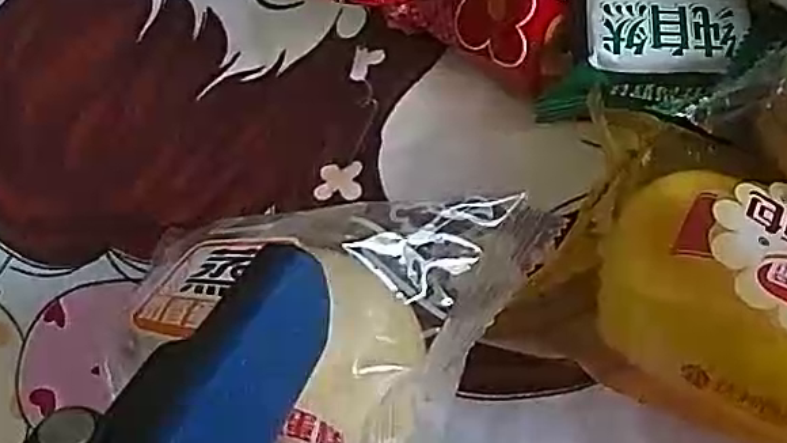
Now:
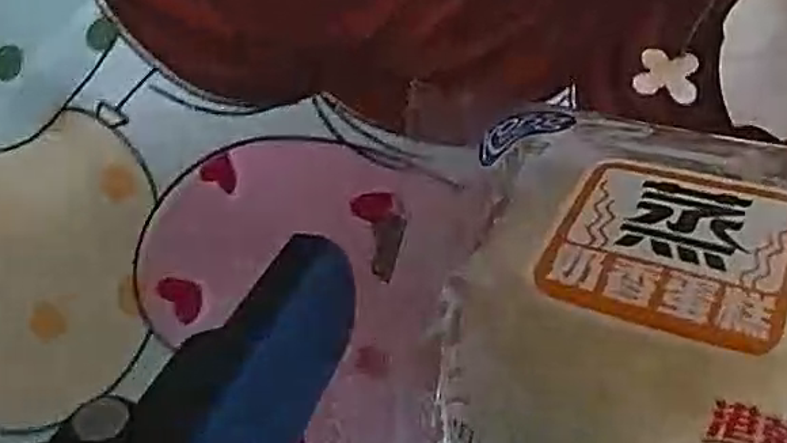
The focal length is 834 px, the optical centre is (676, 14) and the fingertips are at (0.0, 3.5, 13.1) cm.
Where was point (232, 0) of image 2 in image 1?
[52, 198]
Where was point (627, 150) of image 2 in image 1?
[221, 233]
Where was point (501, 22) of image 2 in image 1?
[220, 171]
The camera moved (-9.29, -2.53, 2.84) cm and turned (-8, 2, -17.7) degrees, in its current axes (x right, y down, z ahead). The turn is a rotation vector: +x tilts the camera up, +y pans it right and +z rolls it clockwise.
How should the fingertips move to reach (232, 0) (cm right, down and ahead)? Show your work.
Match in image 1: (52, 198)
Lens distortion: too large to triangulate
Depth by eye ≈ 14.1 cm
Right of the camera ≈ -8.3 cm
Down from the camera ≈ -0.3 cm
Offset = (right, down, depth) - fingertips = (-8.3, -0.3, 14.1) - (0.0, 3.5, 13.1) = (-8.3, -3.8, 1.0) cm
Would closing now pinch that exact spot? no
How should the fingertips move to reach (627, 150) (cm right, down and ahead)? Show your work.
Match in image 1: (221, 233)
Lens distortion: too large to triangulate
Depth by eye ≈ 12.2 cm
Right of the camera = (x - centre x) · depth / focal length = (627 - 676) · 12.2 / 834 = -0.7 cm
Down from the camera = (y - centre y) · depth / focal length = (150 - 14) · 12.2 / 834 = 2.0 cm
Offset = (right, down, depth) - fingertips = (-0.7, 2.0, 12.2) - (0.0, 3.5, 13.1) = (-0.7, -1.5, -0.9) cm
Would closing now pinch that exact spot? maybe
